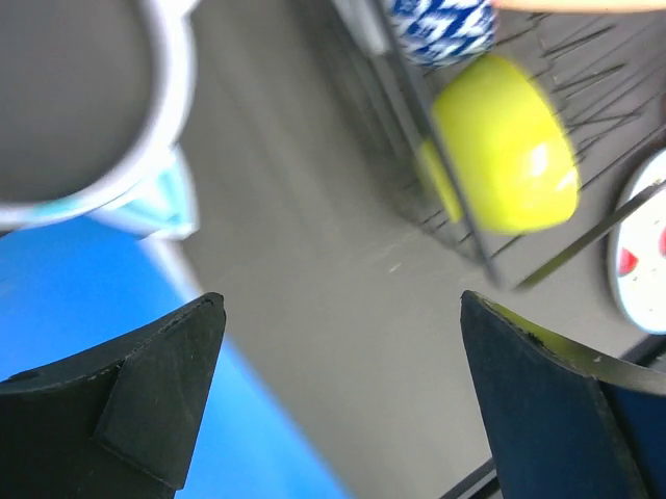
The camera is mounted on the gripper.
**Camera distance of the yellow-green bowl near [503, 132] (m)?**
0.198 meters.

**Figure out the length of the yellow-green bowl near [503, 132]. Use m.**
It measures roughly 0.101 meters.

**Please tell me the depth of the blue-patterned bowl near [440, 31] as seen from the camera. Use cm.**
Around 19.4 centimeters.

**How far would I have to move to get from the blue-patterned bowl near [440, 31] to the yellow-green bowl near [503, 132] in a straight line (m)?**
Close to 0.057 meters.

